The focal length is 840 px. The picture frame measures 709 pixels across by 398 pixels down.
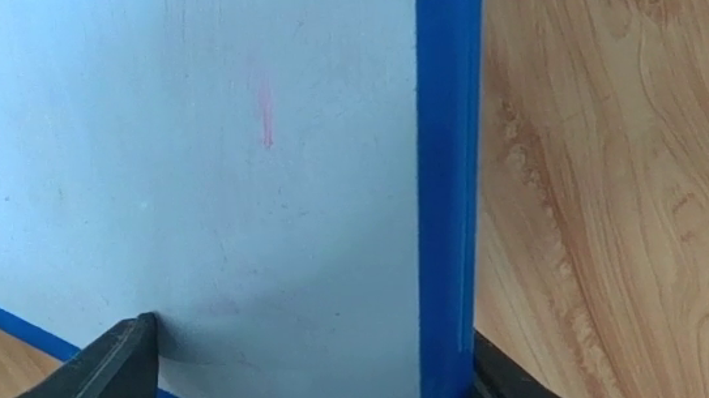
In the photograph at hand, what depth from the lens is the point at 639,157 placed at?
294mm

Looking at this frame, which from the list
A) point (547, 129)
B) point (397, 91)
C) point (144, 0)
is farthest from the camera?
point (547, 129)

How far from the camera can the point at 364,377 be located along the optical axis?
11.6 centimetres

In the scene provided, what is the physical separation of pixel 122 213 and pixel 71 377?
36 millimetres

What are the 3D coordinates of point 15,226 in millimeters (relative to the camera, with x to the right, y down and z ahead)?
(-67, 5, 161)

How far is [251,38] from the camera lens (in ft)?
0.357

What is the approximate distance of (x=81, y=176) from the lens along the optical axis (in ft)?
0.466

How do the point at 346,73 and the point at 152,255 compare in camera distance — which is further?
the point at 152,255

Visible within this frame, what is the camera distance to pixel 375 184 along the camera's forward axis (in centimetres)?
10.4

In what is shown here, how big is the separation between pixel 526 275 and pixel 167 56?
20.1 cm

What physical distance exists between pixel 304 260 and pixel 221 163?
0.019 meters

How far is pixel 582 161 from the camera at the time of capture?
290 millimetres

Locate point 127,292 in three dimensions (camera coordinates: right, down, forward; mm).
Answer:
(-40, 17, 145)

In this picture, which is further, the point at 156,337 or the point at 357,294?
the point at 156,337

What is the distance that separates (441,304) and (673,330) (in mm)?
234

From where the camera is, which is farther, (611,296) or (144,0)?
(611,296)

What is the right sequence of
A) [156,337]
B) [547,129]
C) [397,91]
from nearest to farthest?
[397,91], [156,337], [547,129]

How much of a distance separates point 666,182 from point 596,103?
0.128 ft

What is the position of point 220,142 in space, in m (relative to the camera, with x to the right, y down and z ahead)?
(-0.019, -0.008, 0.119)

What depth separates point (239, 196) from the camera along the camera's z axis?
119 millimetres

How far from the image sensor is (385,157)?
10.2 cm

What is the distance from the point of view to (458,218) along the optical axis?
0.099 metres

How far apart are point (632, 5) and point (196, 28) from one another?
0.670 ft
